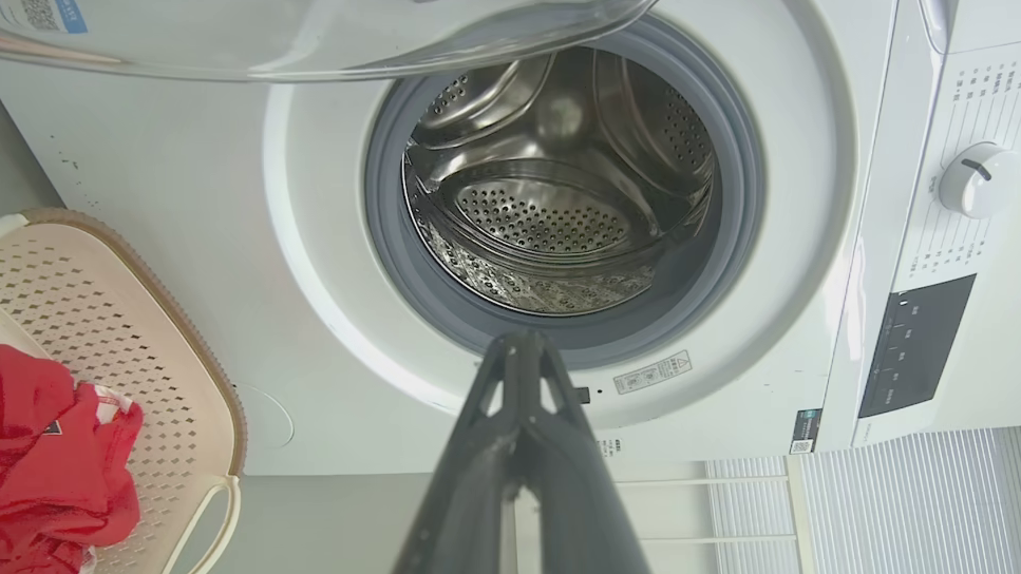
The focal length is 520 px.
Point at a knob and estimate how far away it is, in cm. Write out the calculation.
Position in the image: (972, 177)
Edge pixels: (964, 216), (993, 142)
Apparent span = √((993 − 964)² + (216 − 142)²) = 79 px
Real span ≈ 5.9 cm
Distance from the camera = focal length × real span / apparent span = 520 × 5.9 / 79 = 38.8 cm
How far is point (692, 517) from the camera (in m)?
1.66
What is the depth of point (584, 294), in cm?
54.0
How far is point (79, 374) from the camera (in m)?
0.49
